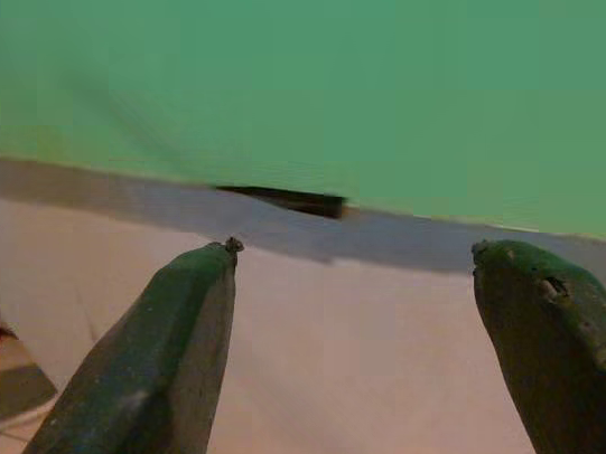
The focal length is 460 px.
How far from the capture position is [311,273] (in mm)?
330

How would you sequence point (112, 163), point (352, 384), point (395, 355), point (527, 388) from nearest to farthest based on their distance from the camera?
1. point (527, 388)
2. point (112, 163)
3. point (395, 355)
4. point (352, 384)

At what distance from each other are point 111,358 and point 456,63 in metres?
0.174

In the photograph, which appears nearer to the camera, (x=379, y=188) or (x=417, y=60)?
(x=417, y=60)

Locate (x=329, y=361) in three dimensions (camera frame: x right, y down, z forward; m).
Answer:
(0.024, 0.117, 0.396)

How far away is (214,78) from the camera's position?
9.06 inches

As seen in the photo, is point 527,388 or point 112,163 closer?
point 527,388

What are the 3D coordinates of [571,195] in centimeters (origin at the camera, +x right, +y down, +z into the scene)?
(12.4, -1.5, 20.2)

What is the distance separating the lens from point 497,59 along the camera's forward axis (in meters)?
0.178

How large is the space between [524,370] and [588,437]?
17 millimetres

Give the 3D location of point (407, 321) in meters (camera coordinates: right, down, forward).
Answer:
(0.075, 0.068, 0.325)

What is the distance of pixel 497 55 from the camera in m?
0.177

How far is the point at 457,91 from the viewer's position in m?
0.191

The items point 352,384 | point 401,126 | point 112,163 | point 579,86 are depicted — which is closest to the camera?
point 579,86

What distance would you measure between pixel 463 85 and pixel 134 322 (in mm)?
169

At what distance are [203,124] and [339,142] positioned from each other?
0.260 ft

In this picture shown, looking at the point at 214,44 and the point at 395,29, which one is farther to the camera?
the point at 214,44

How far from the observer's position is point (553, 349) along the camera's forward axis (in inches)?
2.75

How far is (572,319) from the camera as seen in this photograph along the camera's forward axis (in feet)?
0.216

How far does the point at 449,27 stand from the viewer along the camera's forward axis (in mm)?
176

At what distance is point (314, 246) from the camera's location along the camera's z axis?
310 millimetres

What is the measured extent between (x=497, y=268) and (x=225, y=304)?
55mm

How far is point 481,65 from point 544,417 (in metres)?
0.149
